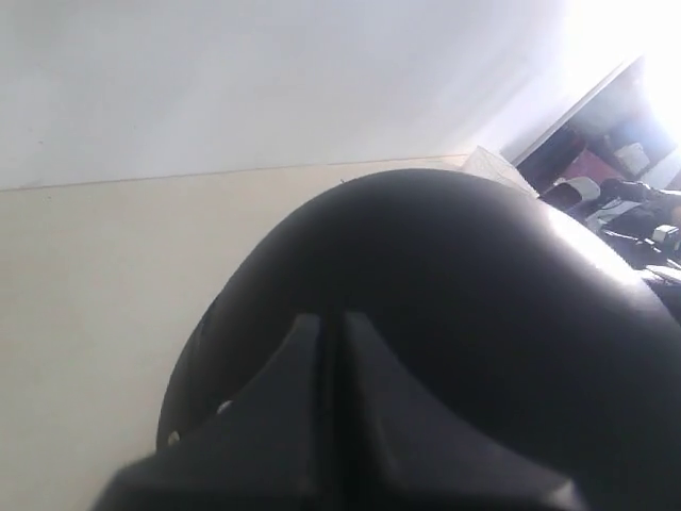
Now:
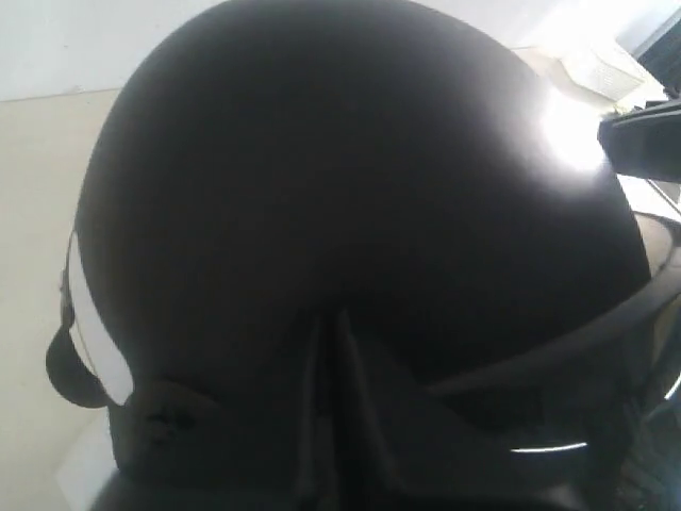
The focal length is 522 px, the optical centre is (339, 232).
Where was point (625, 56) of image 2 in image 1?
[509, 167]
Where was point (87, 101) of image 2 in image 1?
[48, 195]
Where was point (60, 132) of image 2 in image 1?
[20, 228]
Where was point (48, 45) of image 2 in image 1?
[28, 141]
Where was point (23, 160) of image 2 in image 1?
out of view
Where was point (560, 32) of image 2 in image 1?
[462, 145]
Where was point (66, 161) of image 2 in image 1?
[28, 260]
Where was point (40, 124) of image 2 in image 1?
out of view
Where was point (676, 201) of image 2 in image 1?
hidden
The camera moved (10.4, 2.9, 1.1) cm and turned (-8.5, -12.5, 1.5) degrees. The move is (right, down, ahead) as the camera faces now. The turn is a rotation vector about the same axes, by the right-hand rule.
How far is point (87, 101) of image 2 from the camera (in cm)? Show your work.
Same point in image 1: (48, 195)
Lens distortion: small
Corrected for the turn = (48, 195) rotated by (8.5, 12.5, -1.5) degrees = (177, 128)
Shift in x = 177 - 87 = 90 px
Pixels from centre = 177 - 339 = -162 px
Depth = (focal length * move right - pixels from centre * move ahead) / shift = (522 * 10.4 - (-162) * 1.1) / 90 = (5428.8 - (-178.2)) / 90 = 5607 / 90 = 62.3 cm
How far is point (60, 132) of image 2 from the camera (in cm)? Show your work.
Same point in image 1: (20, 228)
Lens distortion: small
Corrected for the turn = (20, 228) rotated by (8.5, 12.5, -1.5) degrees = (157, 160)
Shift in x = 157 - 60 = 97 px
Pixels from centre = 157 - 339 = -182 px
Depth = (focal length * move right - pixels from centre * move ahead) / shift = (522 * 10.4 - (-182) * 1.1) / 97 = (5428.8 - (-200.2)) / 97 = 5629 / 97 = 58.0 cm
